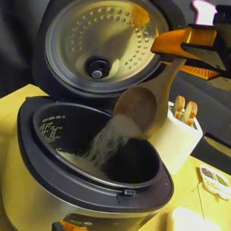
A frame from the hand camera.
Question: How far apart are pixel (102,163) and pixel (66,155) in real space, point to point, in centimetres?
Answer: 7.1 centimetres

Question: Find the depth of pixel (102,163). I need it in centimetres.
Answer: 43.7 centimetres

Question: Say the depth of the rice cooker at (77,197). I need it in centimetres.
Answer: 21.5 centimetres

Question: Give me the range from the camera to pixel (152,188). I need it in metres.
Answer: 0.291 metres

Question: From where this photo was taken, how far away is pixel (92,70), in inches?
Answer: 15.0 inches

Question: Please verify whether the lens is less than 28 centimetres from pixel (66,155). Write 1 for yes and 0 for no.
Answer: 0

